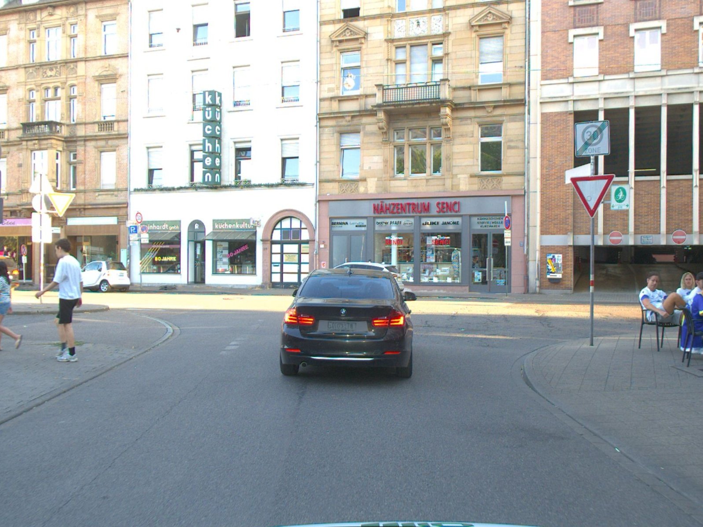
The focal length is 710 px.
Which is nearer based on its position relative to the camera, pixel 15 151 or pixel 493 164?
pixel 493 164

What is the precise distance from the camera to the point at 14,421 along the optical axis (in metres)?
7.44

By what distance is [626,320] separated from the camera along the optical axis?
18.2 metres

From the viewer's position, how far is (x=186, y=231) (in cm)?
3967

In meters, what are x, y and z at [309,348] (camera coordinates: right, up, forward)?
(-0.51, -0.98, 8.66)

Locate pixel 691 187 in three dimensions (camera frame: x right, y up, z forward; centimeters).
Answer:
(1480, 315, 3027)

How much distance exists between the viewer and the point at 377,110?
34309 mm

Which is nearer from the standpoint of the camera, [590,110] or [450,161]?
[590,110]

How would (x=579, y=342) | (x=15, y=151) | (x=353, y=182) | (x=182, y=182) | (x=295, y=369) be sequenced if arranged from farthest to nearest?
(x=15, y=151)
(x=182, y=182)
(x=353, y=182)
(x=579, y=342)
(x=295, y=369)

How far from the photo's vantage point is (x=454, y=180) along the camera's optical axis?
34.0 metres

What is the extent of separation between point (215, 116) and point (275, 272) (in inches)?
334

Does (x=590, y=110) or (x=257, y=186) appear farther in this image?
(x=257, y=186)

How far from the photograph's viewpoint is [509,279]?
3296 centimetres

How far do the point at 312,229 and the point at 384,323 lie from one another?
28.2m

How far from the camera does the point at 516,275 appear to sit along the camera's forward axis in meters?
32.8

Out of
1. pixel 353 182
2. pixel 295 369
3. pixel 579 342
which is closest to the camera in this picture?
pixel 295 369

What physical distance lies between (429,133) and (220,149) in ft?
37.5

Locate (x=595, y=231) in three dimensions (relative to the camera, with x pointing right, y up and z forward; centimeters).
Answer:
(1105, 138, 3176)

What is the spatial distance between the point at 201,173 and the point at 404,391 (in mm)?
33190

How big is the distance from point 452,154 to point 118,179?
19.6 metres

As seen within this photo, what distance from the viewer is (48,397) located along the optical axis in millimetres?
8699

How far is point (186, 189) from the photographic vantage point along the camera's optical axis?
1558 inches

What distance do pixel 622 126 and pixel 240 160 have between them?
20.3m
